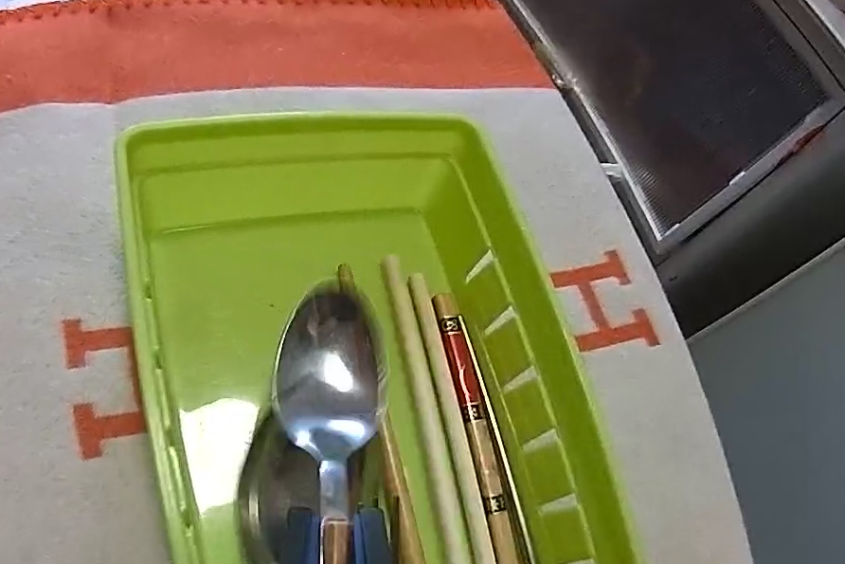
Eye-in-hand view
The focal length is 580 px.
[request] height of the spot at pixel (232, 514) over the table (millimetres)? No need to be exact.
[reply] 0 mm
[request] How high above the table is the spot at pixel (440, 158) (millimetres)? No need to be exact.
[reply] 25 mm
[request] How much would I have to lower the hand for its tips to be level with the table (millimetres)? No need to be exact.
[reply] 30 mm
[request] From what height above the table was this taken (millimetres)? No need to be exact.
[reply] 161 mm
